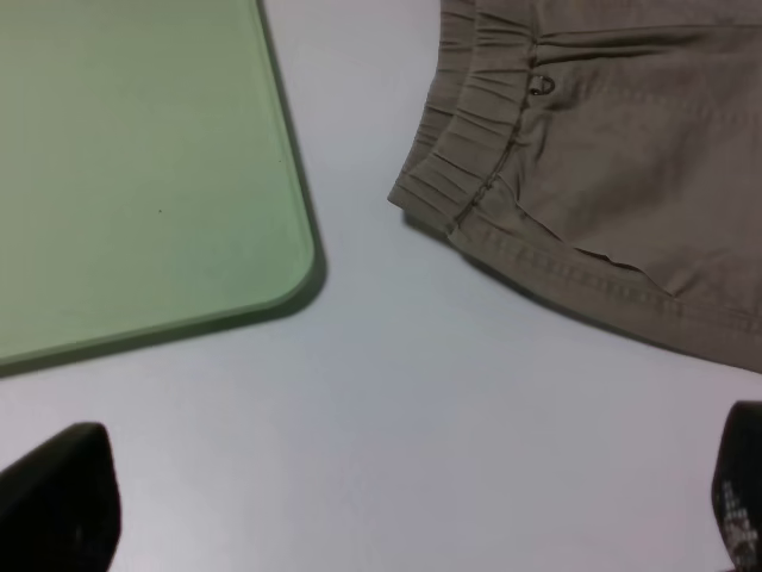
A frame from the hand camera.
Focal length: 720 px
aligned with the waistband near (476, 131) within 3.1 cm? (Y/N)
N

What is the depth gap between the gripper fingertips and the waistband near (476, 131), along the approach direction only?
approximately 34 cm

